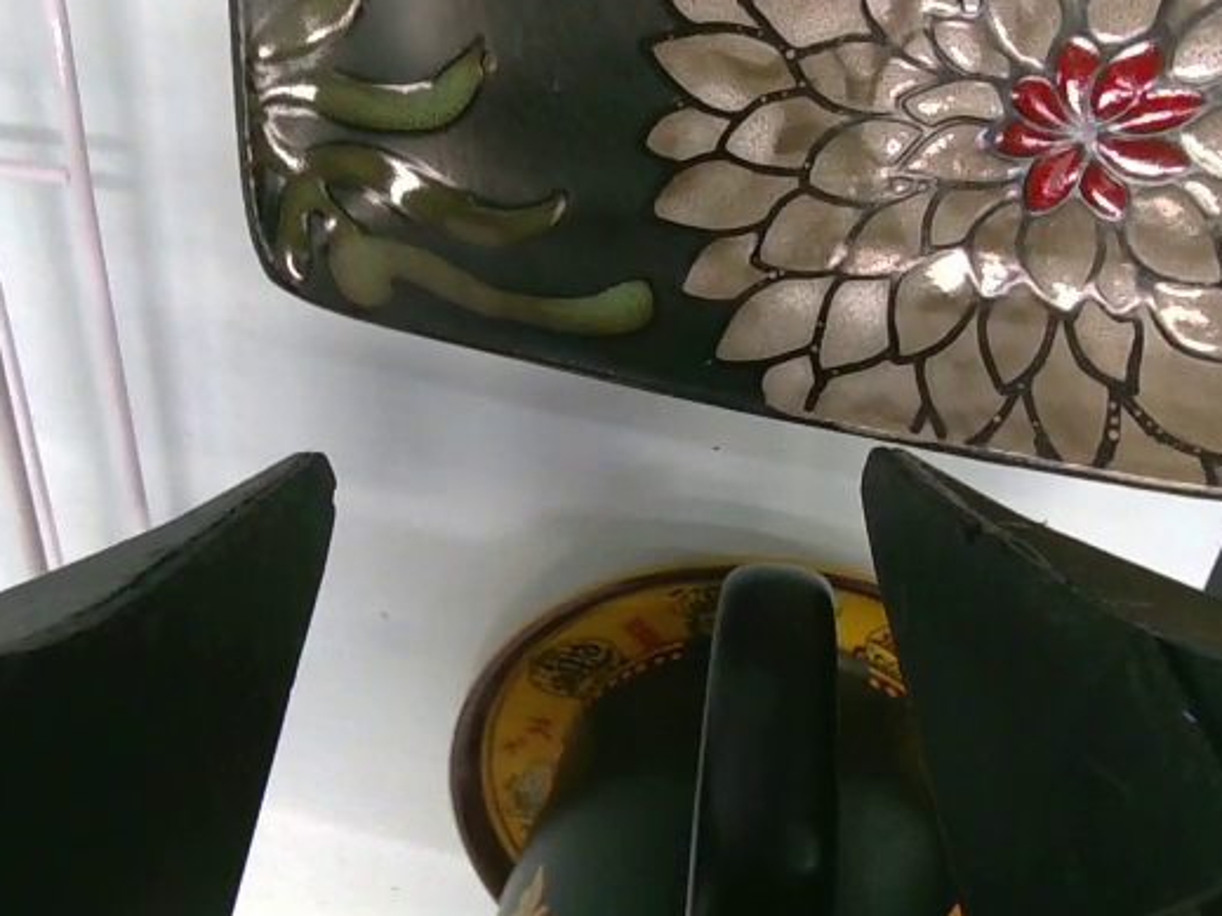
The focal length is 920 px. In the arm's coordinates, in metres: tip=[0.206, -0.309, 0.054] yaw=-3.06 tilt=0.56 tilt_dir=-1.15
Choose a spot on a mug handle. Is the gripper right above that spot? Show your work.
Mug handle: pixel (768, 771)
Spot straight below the gripper: (626, 379)
Error right in the picture ≈ 0.031 m
Error up in the picture ≈ -0.035 m
Picture right, in the arm's axes = (cos(yaw), sin(yaw)) = (cos(-3.06), sin(-3.06)) = (-0.997, -0.082)
Picture up, in the arm's axes = (-sin(yaw), cos(yaw)) = (0.082, -0.997)
Move = error right × picture right + error up × picture up = 0.031 × (-0.997, -0.082) + (-0.035) × (0.082, -0.997) = (-0.034, 0.032) m
Goal = tip + move = (0.206, -0.309) + (-0.034, 0.032) = (0.172, -0.277) m
Length of the move = √((-0.034)² + 0.032²) = 0.047 m
Lined up (within 0.02 m)? 0.047 ≥ 0.02, so no
